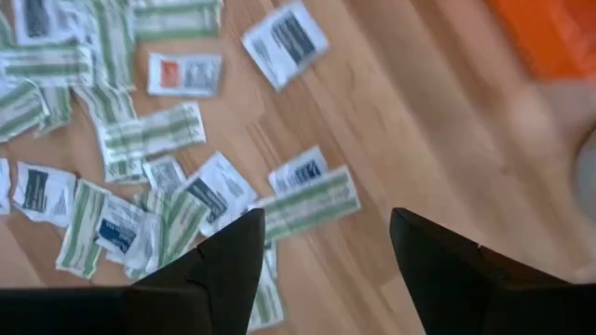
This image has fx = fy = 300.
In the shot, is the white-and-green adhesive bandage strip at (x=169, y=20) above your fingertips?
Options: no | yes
yes
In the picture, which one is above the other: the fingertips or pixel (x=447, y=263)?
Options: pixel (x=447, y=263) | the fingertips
the fingertips
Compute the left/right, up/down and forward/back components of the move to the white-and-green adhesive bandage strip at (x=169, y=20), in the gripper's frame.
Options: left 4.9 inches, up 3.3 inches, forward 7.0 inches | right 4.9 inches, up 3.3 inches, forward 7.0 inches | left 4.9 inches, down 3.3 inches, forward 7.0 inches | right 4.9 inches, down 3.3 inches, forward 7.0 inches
left 4.9 inches, up 3.3 inches, forward 7.0 inches
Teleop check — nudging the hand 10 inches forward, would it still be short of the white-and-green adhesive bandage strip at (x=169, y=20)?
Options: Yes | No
No
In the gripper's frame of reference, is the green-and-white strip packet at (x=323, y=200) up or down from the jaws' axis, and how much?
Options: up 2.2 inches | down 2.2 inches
down 2.2 inches
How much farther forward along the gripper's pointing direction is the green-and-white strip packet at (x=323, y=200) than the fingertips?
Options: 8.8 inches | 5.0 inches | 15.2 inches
5.0 inches
